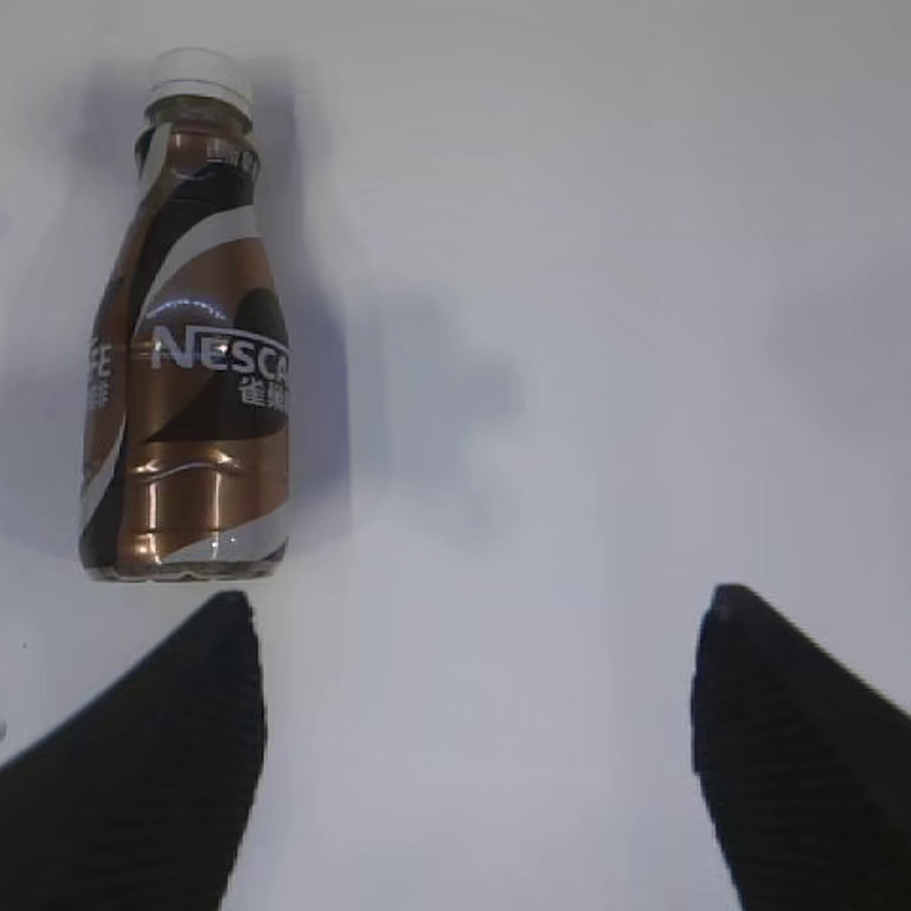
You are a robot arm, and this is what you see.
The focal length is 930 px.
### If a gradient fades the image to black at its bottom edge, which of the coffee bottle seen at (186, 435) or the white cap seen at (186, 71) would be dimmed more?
the coffee bottle

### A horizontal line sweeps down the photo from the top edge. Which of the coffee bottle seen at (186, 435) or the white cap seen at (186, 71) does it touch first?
the white cap

